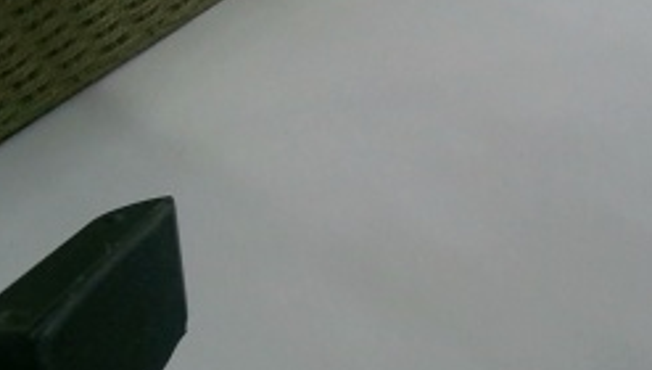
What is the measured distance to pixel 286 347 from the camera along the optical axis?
0.799ft

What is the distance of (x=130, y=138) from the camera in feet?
1.135

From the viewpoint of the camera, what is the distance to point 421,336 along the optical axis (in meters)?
0.231

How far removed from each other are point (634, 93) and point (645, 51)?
0.107 feet

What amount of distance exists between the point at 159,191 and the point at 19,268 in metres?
0.078

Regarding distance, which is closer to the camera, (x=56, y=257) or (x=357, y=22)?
(x=56, y=257)

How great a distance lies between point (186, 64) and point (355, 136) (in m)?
0.135

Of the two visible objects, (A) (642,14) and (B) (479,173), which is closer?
(B) (479,173)

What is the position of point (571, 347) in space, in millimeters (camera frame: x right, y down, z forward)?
(95, 63, 213)

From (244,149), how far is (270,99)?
38 mm

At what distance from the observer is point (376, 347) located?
23.3cm

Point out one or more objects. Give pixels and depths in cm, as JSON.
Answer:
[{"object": "olive woven basket", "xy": [22, 1], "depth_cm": 33.9}]

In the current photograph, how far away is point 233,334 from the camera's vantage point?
0.253m

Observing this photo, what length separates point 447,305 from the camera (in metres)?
0.236

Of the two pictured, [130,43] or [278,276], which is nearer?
[278,276]

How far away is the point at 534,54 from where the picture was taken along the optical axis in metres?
0.311

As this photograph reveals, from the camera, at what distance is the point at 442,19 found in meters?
0.346

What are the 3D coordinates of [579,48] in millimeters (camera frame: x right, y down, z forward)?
(140, -75, 305)
